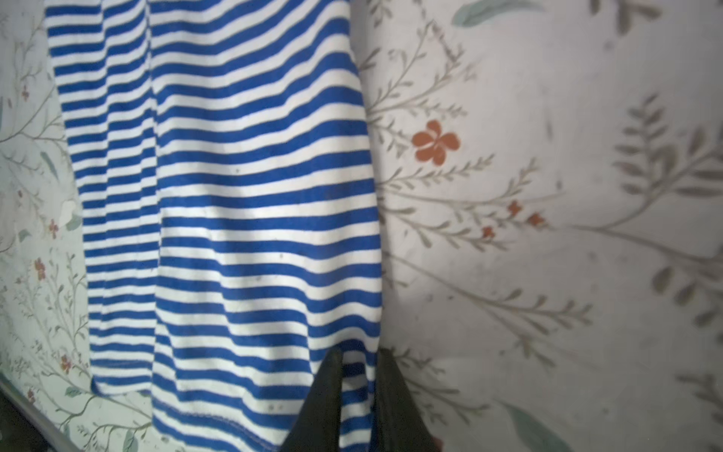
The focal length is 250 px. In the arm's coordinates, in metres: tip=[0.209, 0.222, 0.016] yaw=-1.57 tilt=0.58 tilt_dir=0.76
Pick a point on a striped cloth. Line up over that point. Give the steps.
Striped cloth: pixel (212, 93)
Going straight down, the gripper lands at: (360, 365)
Gap right in the image ≈ -0.067 m
Gap up in the image ≈ 0.101 m
Image right, in the arm's axes = (cos(yaw), sin(yaw)) = (cos(-1.57), sin(-1.57)) = (0.001, -1.000)
Image up, in the arm's axes = (-sin(yaw), cos(yaw)) = (1.000, 0.001)
Move = gap right × image right + gap up × image up = -0.067 × (0.001, -1.000) + 0.101 × (1.000, 0.001) = (0.101, 0.067) m
Target = tip + move = (0.209, 0.222) + (0.101, 0.067) = (0.310, 0.289) m
Length of the move = √(0.101² + 0.067²) = 0.121 m
Lined up before the move (within 0.02 m)? 0.121 ≥ 0.02, so no
